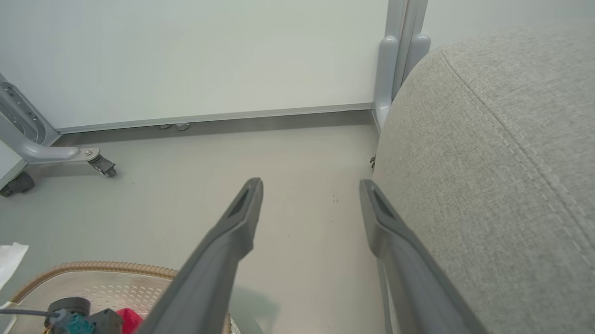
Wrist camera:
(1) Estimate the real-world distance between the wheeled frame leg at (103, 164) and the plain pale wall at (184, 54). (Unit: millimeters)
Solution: My estimate is 355 mm.
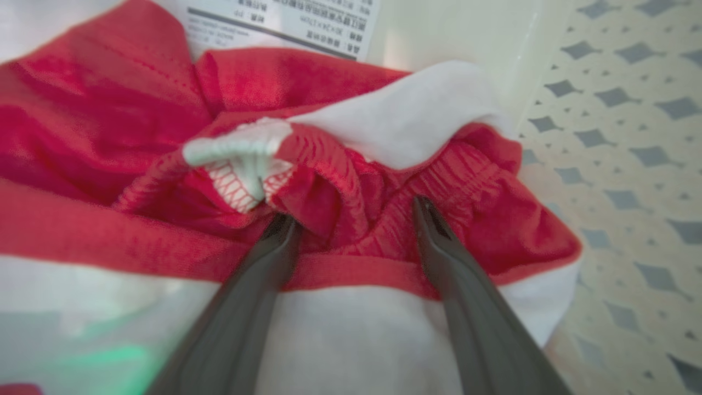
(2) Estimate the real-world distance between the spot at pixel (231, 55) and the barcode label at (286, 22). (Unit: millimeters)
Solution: My estimate is 25 mm.
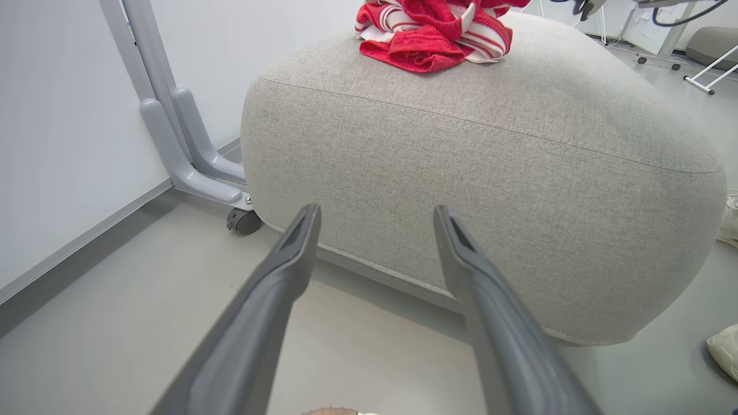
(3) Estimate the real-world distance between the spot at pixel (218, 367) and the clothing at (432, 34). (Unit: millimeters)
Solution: My estimate is 333 mm.
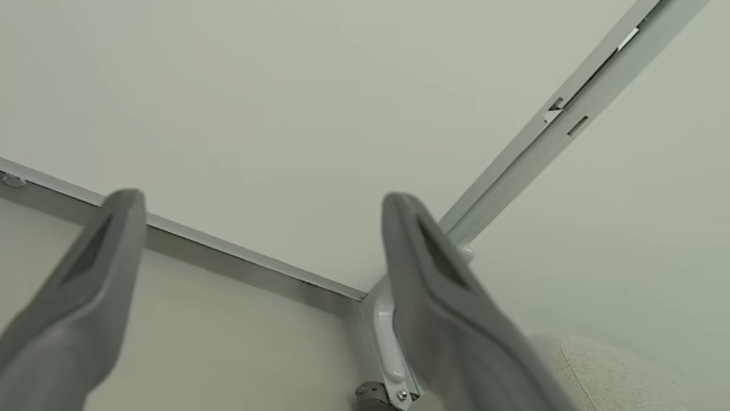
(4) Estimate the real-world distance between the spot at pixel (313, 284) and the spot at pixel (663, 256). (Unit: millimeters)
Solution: My estimate is 602 mm.
